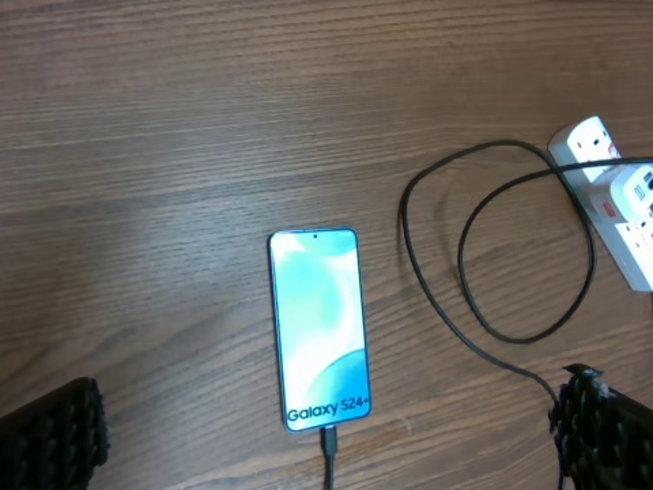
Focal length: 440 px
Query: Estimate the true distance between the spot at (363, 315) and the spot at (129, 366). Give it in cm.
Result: Roughly 18.4 centimetres.
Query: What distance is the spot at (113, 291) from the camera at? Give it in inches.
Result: Roughly 12.2 inches.
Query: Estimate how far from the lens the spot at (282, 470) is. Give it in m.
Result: Roughly 0.348 metres.
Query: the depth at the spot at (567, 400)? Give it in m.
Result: Roughly 0.091 metres.
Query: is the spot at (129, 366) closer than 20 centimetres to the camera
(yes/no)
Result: No.
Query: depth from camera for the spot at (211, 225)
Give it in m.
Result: Roughly 0.339 metres.
